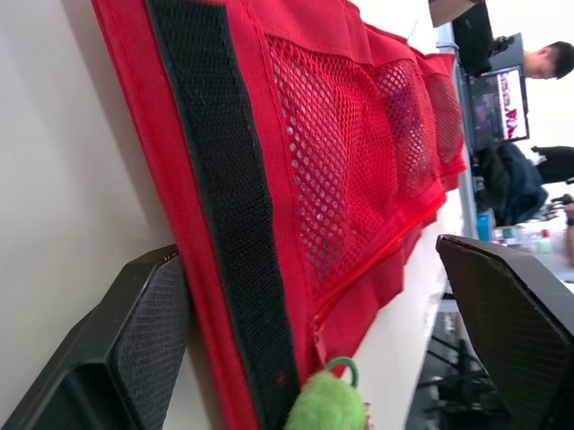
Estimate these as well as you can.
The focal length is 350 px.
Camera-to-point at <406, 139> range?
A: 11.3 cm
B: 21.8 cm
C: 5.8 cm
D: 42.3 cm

B

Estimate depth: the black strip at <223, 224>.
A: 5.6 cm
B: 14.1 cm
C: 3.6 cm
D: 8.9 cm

D

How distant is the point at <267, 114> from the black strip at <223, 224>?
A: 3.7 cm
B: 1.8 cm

A

